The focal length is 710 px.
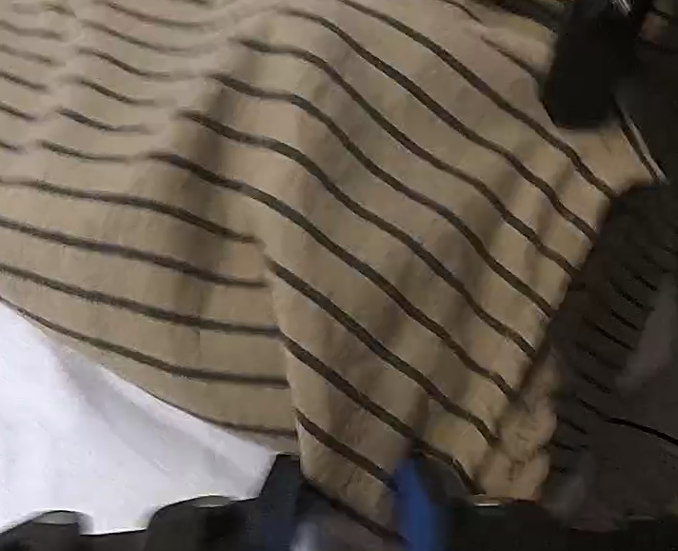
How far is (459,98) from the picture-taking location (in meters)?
0.146

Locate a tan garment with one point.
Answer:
[182, 68]

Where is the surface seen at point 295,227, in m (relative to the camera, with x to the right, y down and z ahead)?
(-0.008, -0.009, 0.135)

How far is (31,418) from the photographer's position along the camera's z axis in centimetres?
18.0

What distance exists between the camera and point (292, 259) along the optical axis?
0.134 meters

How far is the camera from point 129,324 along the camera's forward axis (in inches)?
5.52

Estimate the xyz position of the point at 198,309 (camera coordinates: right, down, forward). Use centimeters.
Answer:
(-2.8, 0.7, 14.1)

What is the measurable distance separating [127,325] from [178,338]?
11 millimetres

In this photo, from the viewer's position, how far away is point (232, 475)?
15.9 cm

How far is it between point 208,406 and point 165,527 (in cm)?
5.1

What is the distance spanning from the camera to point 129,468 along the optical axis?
0.166 m

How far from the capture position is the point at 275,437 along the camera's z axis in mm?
138

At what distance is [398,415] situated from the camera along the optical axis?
135 millimetres
